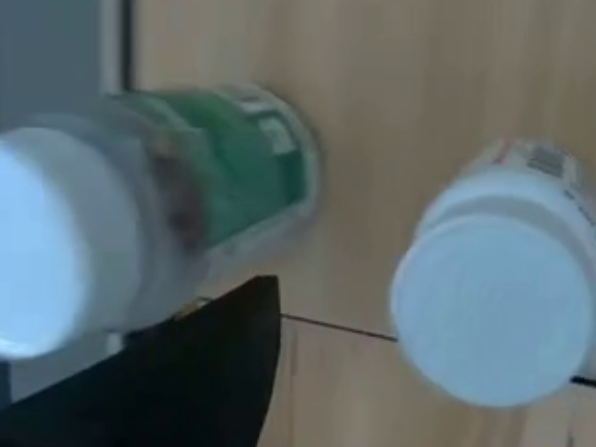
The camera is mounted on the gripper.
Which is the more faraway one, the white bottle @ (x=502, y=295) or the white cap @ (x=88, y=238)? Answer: The white cap
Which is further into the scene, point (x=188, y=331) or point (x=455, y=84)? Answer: Point (x=455, y=84)
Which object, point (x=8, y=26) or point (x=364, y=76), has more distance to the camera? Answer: Point (x=8, y=26)
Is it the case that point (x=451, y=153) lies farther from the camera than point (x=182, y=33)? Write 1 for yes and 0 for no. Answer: 0
